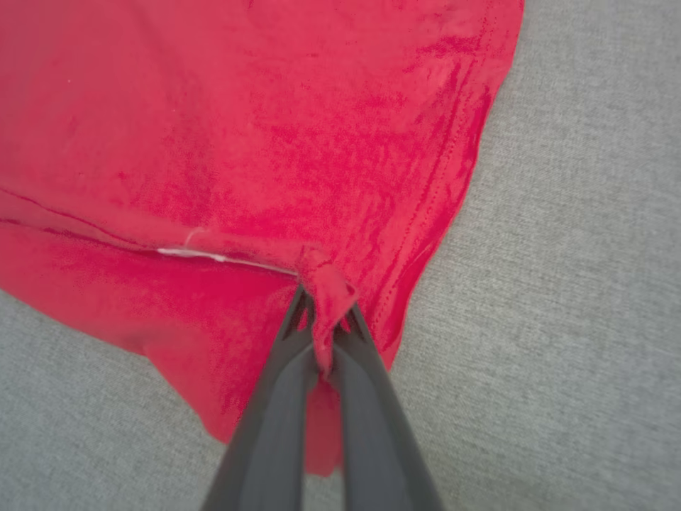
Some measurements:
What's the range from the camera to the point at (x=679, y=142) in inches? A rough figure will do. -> 6 in
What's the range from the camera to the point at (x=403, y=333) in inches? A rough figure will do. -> 5 in
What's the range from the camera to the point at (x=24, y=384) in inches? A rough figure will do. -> 6 in
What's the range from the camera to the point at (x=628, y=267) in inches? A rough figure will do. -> 5 in
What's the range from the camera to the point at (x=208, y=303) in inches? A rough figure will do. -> 6 in
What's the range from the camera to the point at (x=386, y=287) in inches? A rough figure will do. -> 5 in
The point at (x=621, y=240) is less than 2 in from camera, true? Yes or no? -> no
